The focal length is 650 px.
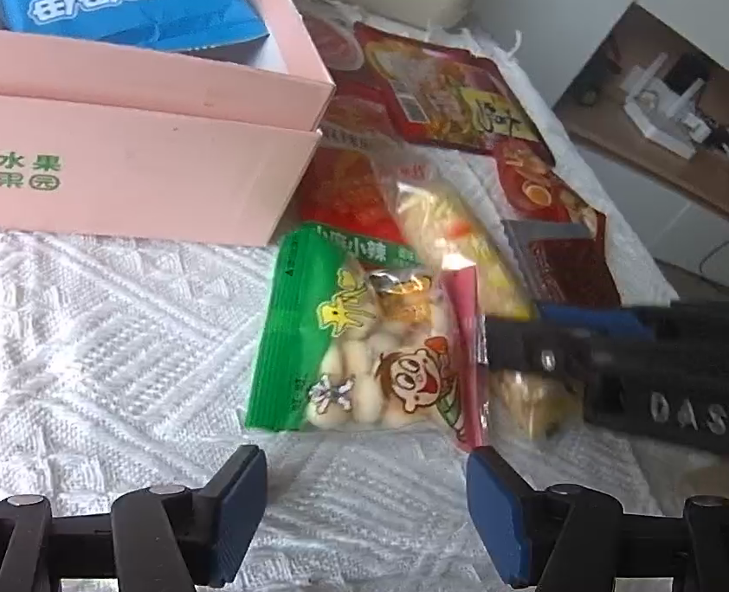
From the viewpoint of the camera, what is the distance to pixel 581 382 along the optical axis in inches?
6.17

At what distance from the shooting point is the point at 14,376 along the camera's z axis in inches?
5.96

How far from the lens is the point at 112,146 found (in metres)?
0.17

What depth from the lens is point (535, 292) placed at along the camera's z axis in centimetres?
27.8

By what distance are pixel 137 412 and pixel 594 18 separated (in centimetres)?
117.9

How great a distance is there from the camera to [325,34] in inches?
13.29

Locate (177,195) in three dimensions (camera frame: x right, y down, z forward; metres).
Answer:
(-0.057, -0.031, 0.192)

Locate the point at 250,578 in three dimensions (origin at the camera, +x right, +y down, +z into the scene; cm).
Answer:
(-2.8, 7.0, 14.8)

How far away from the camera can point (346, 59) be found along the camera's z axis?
13.09 inches

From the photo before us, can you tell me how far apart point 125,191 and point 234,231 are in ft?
0.14

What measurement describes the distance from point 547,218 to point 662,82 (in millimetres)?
1572

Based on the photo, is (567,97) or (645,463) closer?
(645,463)

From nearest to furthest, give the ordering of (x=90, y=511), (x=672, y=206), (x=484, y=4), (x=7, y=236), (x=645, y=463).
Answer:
(x=90, y=511) → (x=7, y=236) → (x=645, y=463) → (x=484, y=4) → (x=672, y=206)

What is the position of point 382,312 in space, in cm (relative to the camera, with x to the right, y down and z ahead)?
(0.5, 0.5, 19.6)

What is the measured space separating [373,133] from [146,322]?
154 mm

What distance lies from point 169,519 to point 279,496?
7.6 cm

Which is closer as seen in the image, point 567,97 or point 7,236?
point 7,236

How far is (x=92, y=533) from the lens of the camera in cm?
8.7

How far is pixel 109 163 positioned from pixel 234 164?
3.8 centimetres

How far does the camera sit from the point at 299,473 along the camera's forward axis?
0.17 m

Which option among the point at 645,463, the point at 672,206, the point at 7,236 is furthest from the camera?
the point at 672,206

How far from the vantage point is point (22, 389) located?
0.15 meters

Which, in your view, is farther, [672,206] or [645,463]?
[672,206]
